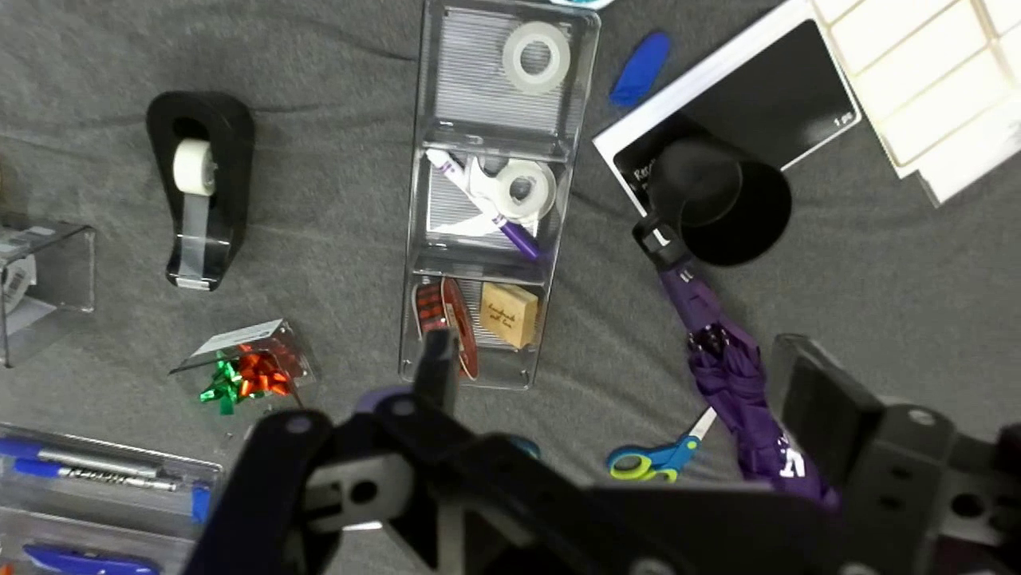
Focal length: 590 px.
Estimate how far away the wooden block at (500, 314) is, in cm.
54.8
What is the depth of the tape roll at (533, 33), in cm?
47.6
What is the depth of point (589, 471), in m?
0.69
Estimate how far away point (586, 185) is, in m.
0.53
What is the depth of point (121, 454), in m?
0.64
